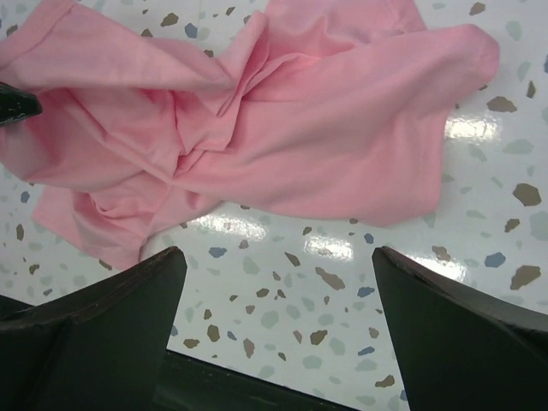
1. How much distance separates the camera from the spot at pixel (x=168, y=219)?
A) 7 inches B) 13 inches
B) 13 inches
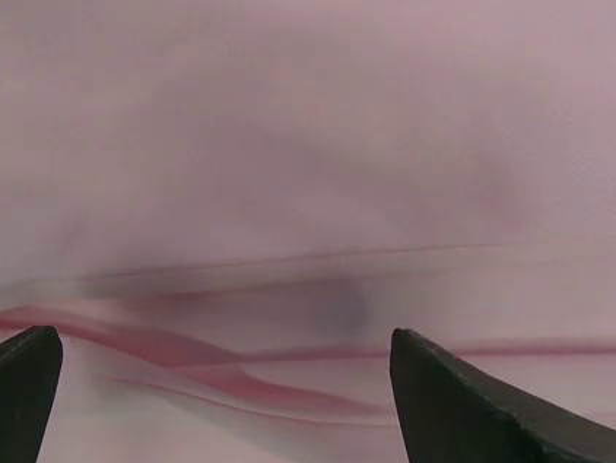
2. How much distance separates the camera from the spot at pixel (x=137, y=310)?
A) 11 inches B) 7 inches C) 18 inches D) 4 inches
B) 7 inches
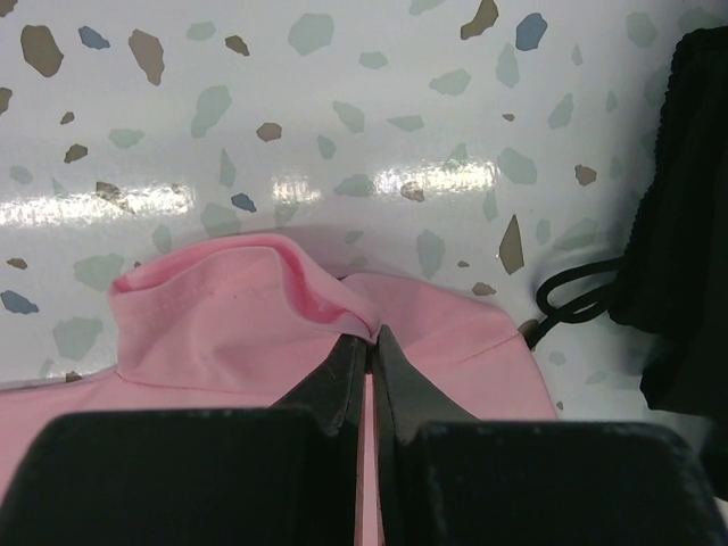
3. How much distance separates the camera from the spot at pixel (x=688, y=273)?
A) 7 inches B) 3 inches
A) 7 inches
